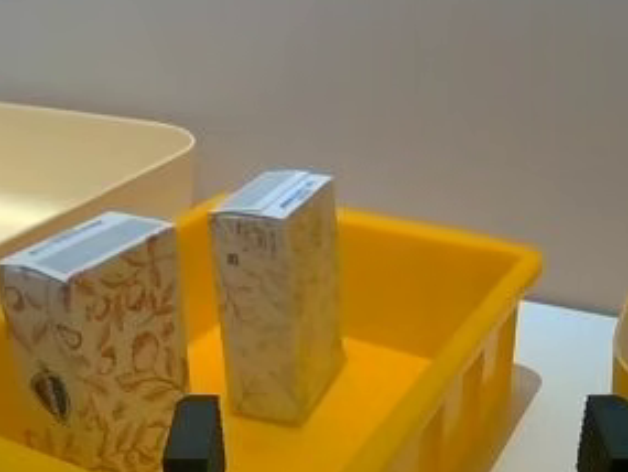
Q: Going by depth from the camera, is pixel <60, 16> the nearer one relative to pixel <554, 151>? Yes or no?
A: no
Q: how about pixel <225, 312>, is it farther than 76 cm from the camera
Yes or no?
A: no
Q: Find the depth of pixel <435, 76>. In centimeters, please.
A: 50.1
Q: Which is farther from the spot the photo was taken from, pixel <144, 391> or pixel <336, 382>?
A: pixel <336, 382>
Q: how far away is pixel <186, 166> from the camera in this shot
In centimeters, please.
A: 53.2
